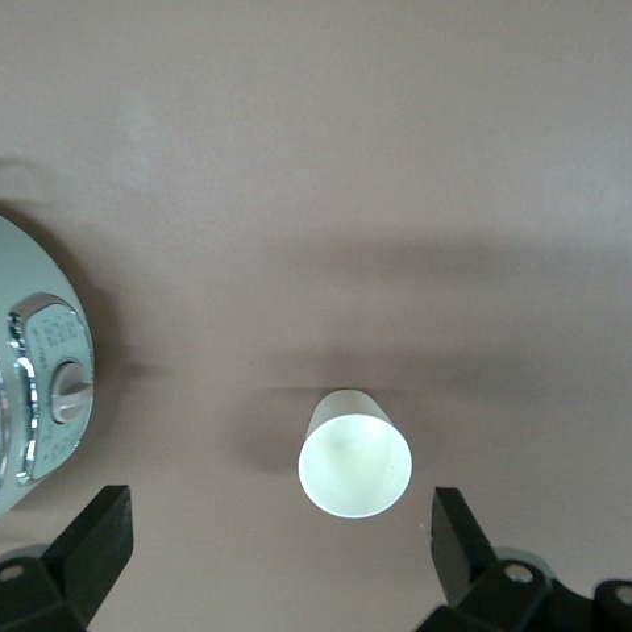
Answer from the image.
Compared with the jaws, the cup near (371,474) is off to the right.
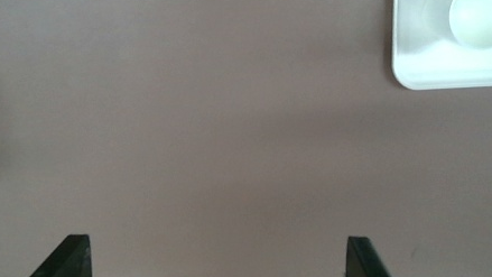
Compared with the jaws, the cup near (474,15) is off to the right.
